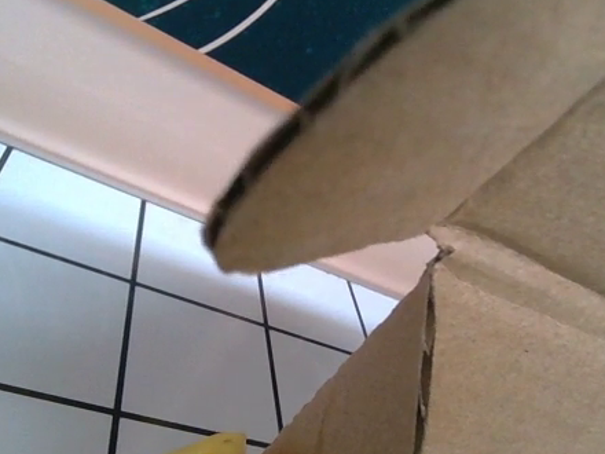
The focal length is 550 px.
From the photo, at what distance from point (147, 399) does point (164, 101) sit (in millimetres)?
238

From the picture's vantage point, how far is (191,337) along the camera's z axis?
339 millimetres

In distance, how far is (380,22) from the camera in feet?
1.377

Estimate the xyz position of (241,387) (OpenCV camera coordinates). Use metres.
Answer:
(-0.038, 0.099, 0.328)

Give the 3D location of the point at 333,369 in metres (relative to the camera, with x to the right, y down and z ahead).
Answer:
(0.023, 0.105, 0.394)

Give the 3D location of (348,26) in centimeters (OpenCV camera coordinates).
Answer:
(3.4, -14.9, 41.8)

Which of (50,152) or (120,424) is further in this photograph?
(50,152)

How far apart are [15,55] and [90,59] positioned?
51 mm

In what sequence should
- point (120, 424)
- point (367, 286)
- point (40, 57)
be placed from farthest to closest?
point (367, 286) → point (40, 57) → point (120, 424)

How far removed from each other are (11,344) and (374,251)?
0.353 meters

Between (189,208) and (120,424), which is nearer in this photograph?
(120,424)

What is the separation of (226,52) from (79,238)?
175 mm

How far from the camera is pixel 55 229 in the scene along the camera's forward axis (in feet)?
1.136

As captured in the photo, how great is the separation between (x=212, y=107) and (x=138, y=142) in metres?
0.066

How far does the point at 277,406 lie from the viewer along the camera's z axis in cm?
33.2

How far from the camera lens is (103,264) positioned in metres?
0.345

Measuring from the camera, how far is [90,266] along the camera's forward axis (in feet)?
1.106

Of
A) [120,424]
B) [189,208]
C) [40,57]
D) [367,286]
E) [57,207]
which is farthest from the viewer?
[367,286]

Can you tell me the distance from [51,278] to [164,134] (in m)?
0.169

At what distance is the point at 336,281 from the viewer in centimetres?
49.5

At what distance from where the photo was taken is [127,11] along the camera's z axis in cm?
38.7

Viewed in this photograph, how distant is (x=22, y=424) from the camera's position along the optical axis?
23.6 cm

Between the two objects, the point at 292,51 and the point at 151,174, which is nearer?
the point at 292,51
